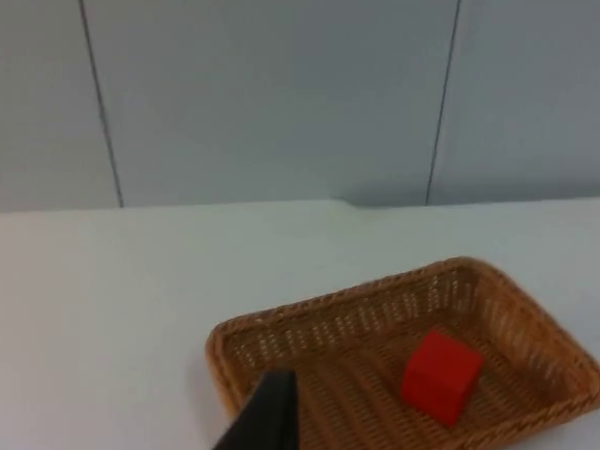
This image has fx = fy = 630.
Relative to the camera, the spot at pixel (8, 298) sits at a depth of 27in.
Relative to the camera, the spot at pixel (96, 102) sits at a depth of 30in.
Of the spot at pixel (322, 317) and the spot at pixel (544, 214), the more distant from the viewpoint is the spot at pixel (544, 214).
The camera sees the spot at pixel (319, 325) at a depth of 23in.
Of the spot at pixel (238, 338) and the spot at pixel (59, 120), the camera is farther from the spot at pixel (59, 120).
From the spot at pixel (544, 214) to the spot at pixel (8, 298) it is 26in.
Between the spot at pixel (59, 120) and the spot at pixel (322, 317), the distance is 16in.
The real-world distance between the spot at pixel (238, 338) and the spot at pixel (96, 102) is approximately 14in.
